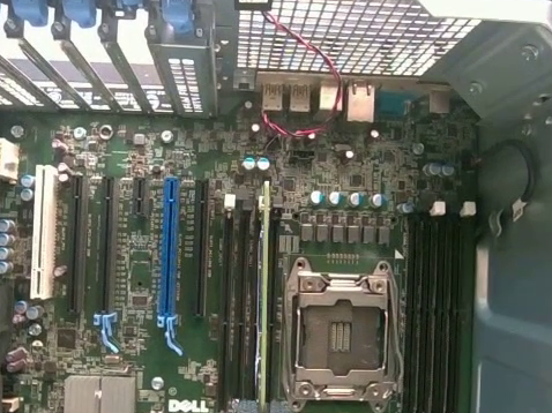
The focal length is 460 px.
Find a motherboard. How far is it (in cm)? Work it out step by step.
Pixel: (200, 267)
Edge pixels: (16, 303), (469, 293)
Size in the image = √((469 - 16)² + (303 - 293)²) = 453 px
Physical size ≈ 30.2 cm
Distance = focal length · physical size / size in the image = 460 · 30.2 / 453 = 30.7 cm
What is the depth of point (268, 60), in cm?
25.9
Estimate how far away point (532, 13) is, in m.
0.175
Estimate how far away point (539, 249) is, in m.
0.250
